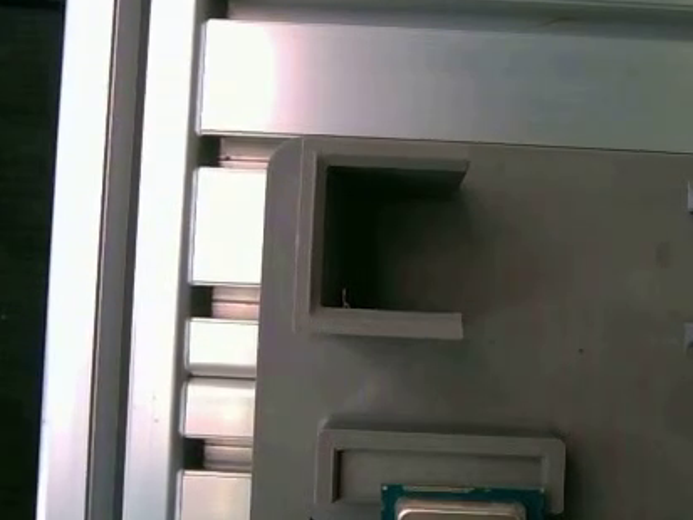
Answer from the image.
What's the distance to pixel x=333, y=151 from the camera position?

roughly 5.3 inches

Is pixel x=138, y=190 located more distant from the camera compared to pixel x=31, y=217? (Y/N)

N

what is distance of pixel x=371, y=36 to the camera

roughly 7.0 inches

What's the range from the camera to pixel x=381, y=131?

roughly 6.9 inches

